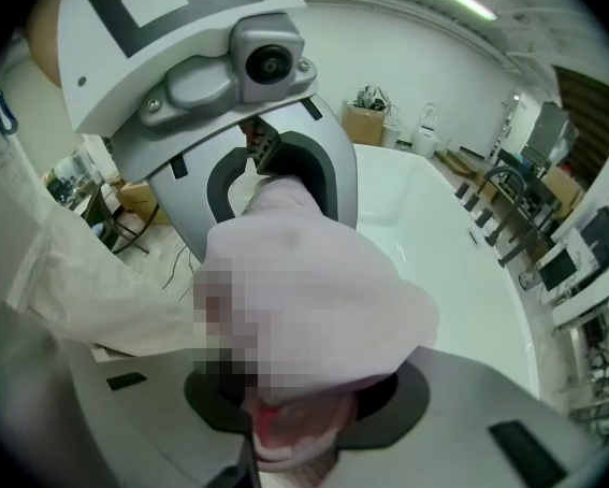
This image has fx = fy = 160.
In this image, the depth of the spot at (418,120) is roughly 2.405 m.
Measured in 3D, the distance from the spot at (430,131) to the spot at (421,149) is 0.483 m.
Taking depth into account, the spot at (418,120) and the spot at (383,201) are 3.072 m apart.
